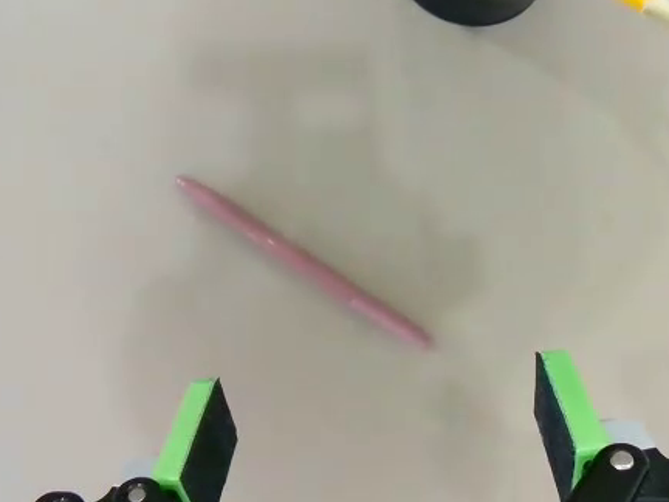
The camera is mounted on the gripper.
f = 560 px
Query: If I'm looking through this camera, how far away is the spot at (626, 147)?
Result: Its depth is about 26.1 cm.
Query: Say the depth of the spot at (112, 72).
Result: The camera is 24.5 cm from the spot at (112, 72).
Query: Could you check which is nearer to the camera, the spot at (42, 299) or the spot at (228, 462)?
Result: The spot at (228, 462), it seems.
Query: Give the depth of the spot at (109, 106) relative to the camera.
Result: 24.8 cm from the camera.
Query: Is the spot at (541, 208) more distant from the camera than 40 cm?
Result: No
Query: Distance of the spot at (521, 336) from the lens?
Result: The spot at (521, 336) sits about 27.6 cm away.
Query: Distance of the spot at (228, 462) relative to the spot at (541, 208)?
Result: Roughly 19.7 cm in a straight line.
